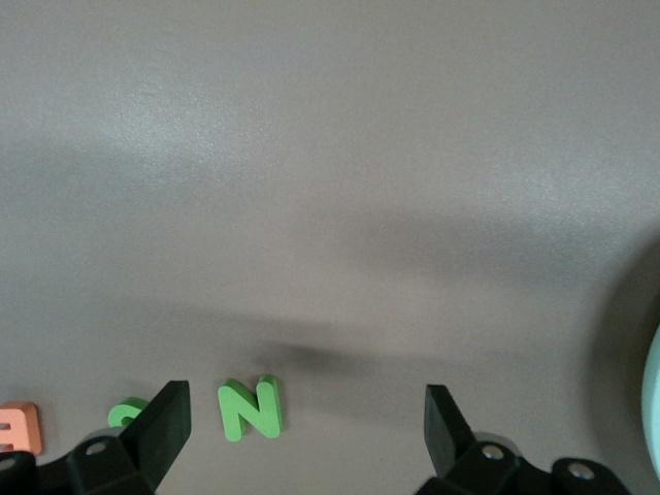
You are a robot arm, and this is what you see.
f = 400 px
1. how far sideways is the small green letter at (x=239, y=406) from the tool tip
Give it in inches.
1.5 to the left
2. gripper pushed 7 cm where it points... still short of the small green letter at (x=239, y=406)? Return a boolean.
False
